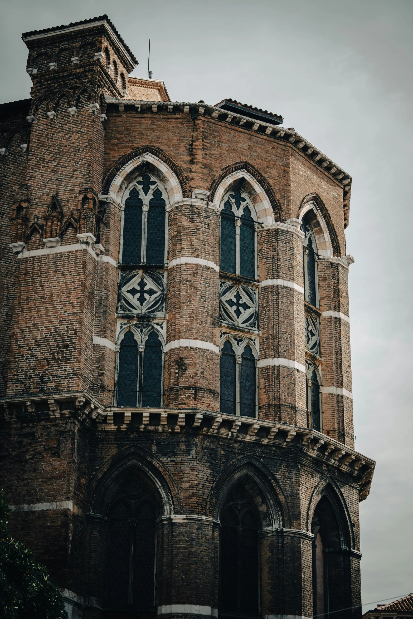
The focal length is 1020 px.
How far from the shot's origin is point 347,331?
3359 centimetres

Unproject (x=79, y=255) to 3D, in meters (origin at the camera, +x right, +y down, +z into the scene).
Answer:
(-3.63, -1.53, 29.05)

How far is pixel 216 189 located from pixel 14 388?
8786 millimetres

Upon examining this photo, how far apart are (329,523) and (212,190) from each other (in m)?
10.7

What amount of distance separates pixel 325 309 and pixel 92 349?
28.1 feet

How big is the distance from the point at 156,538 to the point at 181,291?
7.09 meters

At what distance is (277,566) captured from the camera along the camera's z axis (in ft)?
91.3

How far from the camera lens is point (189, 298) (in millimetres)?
29531

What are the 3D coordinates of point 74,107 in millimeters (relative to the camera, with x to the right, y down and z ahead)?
(-4040, -6222, 31203)

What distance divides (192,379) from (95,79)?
32.7 ft

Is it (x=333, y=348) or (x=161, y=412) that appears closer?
(x=161, y=412)

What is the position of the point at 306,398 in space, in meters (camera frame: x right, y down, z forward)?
(3.04, 2.70, 30.95)

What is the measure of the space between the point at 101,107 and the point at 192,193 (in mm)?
3979

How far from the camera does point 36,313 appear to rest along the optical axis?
28.7 m

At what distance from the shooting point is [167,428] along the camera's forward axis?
27.8 meters

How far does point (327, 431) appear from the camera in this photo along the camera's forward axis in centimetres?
3177

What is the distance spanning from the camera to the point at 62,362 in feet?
90.9

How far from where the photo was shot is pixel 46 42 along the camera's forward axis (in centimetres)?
3241

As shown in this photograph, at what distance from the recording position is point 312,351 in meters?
32.5
